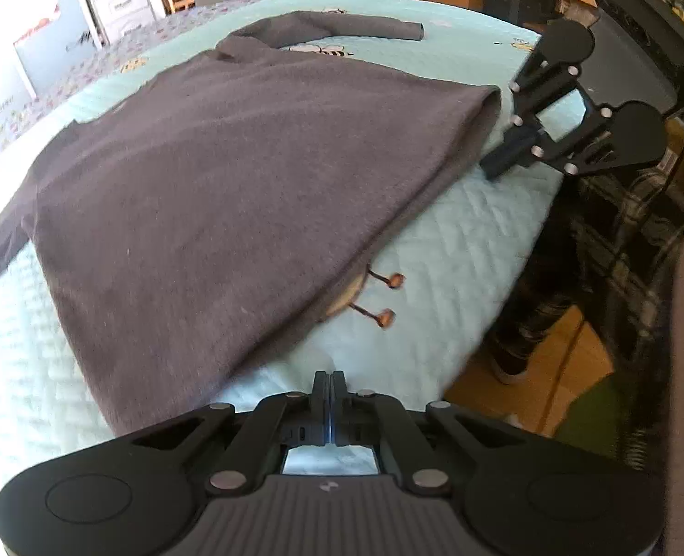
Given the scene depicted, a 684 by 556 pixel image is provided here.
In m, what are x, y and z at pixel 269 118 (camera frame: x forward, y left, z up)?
(0.272, 0.062, 0.139)

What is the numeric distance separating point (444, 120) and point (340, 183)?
4.42 inches

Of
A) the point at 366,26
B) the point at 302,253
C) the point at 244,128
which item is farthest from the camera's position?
the point at 366,26

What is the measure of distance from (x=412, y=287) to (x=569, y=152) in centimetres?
14.2

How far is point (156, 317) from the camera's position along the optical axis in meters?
0.173

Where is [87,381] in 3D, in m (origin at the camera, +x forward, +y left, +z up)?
(0.153, 0.148, -0.059)

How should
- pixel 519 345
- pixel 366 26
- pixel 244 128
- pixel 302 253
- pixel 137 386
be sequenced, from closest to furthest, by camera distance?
pixel 137 386 → pixel 302 253 → pixel 244 128 → pixel 366 26 → pixel 519 345

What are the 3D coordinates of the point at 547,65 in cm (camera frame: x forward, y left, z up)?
(16.7, -13.9, 14.5)

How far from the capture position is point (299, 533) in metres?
0.044

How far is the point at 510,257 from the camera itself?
193mm

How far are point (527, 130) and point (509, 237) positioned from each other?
0.078 metres

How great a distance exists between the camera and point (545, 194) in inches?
8.87

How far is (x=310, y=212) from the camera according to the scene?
8.20 inches

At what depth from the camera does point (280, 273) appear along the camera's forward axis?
7.24 inches

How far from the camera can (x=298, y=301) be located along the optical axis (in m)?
0.174

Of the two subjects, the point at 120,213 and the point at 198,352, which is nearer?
the point at 198,352

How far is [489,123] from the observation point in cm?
26.2

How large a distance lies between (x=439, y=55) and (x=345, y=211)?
34.7 centimetres

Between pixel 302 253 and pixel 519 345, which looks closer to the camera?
pixel 302 253

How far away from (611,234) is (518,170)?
108 millimetres

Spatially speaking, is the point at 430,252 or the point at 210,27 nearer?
the point at 430,252

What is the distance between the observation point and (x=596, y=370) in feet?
2.308

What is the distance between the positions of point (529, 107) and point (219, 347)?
0.798 ft
